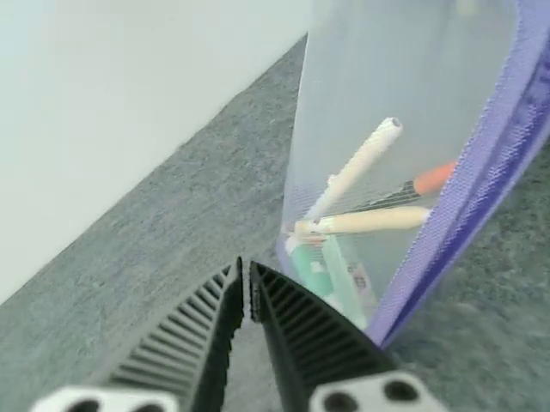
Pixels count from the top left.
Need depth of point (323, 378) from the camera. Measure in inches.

3.3 inches

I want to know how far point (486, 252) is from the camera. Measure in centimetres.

25.5 centimetres

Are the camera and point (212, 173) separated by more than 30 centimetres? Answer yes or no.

yes

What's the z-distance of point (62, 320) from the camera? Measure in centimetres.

37.9 centimetres

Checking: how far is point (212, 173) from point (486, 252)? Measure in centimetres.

29.0 centimetres

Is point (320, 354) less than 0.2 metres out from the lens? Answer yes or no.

yes

